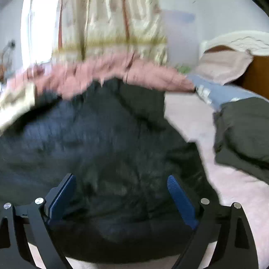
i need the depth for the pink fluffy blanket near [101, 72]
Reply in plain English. From the viewpoint of this photo, the pink fluffy blanket near [101, 72] is 676 mm away.
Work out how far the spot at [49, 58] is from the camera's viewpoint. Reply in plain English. The spot at [49, 58] is at a depth of 1109 mm.
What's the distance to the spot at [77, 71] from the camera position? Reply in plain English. The distance between the camera and the spot at [77, 71] comes out to 681 mm.
